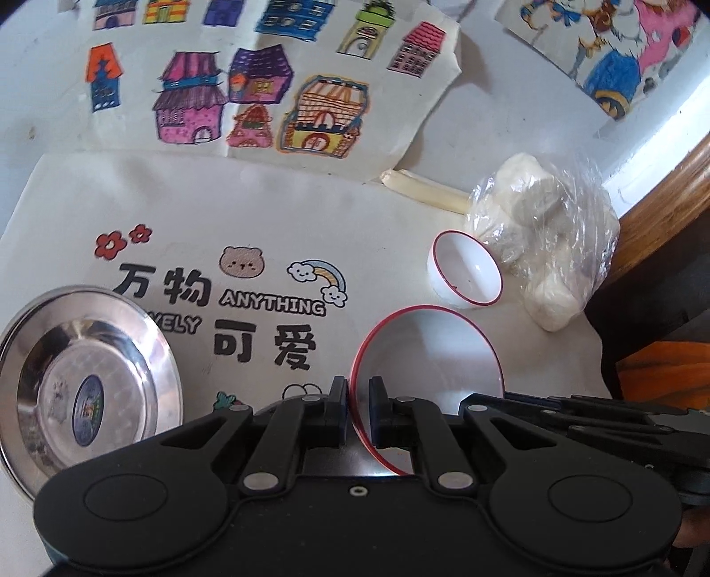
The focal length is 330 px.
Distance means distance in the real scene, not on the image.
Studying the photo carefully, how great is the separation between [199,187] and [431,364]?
27.4 cm

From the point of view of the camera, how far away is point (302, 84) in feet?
0.865

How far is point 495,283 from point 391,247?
0.392ft

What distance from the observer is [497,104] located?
0.296m

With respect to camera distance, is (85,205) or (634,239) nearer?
(85,205)

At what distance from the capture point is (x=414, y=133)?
330 millimetres

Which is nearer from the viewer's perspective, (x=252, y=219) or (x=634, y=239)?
(x=252, y=219)

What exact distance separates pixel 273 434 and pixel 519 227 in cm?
34.5

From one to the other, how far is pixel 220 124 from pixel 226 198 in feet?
0.278

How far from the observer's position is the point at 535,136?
335mm

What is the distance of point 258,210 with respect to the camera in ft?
0.992

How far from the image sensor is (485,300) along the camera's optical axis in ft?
1.094

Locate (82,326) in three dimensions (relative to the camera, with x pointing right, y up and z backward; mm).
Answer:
(-196, -14, -175)

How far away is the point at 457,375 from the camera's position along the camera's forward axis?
0.561 ft

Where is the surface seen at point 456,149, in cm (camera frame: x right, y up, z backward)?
(11.9, 18.9, -35.5)

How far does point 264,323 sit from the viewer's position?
25.5cm

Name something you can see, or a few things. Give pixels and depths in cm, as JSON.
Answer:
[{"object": "pale cloth", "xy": [267, 212], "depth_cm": 30.4}, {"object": "pale stick", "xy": [425, 191], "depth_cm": 37.7}, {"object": "white table", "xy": [496, 111], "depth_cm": 30.4}, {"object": "steel plate", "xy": [84, 382], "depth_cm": 16.9}, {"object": "red-rimmed white bowl", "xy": [430, 354], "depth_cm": 17.0}]

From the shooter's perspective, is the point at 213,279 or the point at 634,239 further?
the point at 634,239
